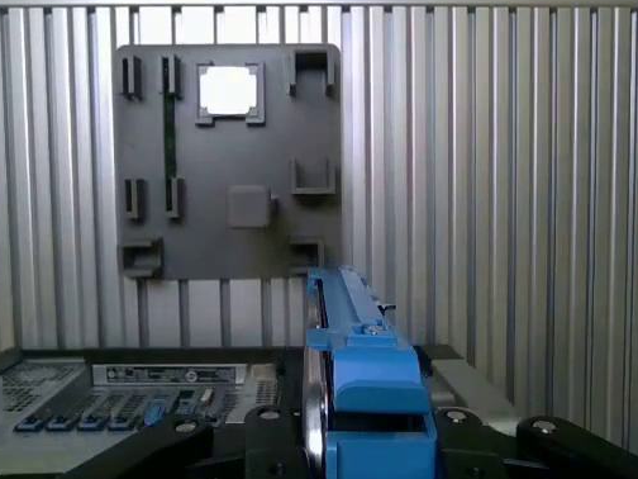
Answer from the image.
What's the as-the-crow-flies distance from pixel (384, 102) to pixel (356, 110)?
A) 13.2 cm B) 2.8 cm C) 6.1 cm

B) 2.8 cm

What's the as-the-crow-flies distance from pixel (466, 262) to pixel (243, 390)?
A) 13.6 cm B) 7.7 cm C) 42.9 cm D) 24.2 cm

D) 24.2 cm

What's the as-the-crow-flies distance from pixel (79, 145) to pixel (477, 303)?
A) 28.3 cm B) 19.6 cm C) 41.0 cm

C) 41.0 cm

